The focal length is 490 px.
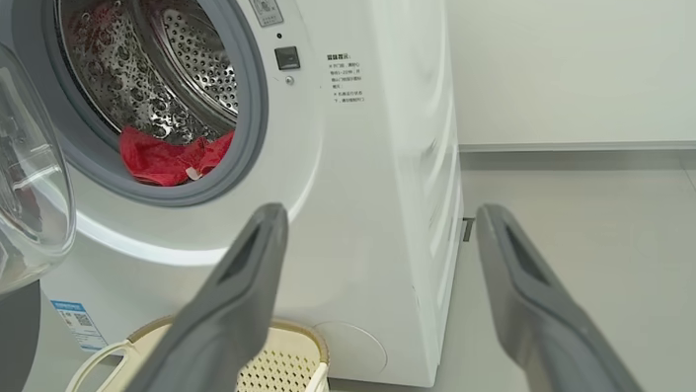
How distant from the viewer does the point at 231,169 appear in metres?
0.54

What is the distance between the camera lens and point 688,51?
834mm

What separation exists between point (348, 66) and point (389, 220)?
0.16 m

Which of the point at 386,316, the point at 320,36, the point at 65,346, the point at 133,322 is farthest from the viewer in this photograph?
the point at 65,346

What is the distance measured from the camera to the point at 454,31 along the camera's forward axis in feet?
3.05

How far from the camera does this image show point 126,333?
0.72 meters

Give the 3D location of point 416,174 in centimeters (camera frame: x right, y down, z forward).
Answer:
(7.3, -2.4, 52.2)

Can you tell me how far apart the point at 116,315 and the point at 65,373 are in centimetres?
19.2

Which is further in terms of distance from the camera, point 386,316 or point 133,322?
point 133,322

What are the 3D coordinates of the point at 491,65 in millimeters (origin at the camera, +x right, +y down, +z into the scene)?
(278, -255, 942)

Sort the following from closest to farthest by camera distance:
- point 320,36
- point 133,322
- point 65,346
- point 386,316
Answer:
1. point 320,36
2. point 386,316
3. point 133,322
4. point 65,346

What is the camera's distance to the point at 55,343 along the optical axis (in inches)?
33.97

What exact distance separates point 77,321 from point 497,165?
892 millimetres

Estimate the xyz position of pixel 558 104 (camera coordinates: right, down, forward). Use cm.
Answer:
(41.4, -18.2, 94.5)

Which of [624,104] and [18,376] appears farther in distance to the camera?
[624,104]

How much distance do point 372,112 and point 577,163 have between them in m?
0.80

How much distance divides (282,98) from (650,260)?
0.65 meters

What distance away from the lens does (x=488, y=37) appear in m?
0.92

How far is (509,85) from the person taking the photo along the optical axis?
0.95 m

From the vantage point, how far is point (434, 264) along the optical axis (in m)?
0.62

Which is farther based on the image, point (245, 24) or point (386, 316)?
point (386, 316)

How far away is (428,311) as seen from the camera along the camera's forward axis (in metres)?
0.58

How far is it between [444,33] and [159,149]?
1.508 ft
